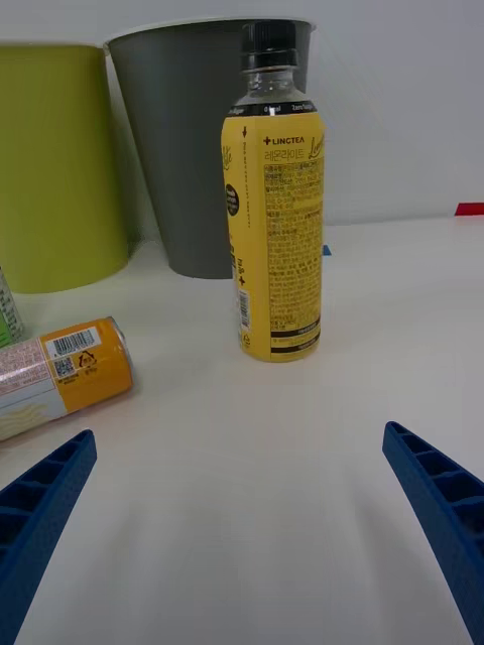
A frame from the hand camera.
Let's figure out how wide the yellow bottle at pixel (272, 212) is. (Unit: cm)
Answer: Approximately 6.0 cm.
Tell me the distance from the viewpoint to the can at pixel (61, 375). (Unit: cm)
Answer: Approximately 23.1 cm.
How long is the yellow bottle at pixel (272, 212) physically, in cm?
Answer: Approximately 20.2 cm.
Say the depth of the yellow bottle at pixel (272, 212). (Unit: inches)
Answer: Approximately 9.1 in.
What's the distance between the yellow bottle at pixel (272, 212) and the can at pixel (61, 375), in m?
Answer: Approximately 0.157 m.
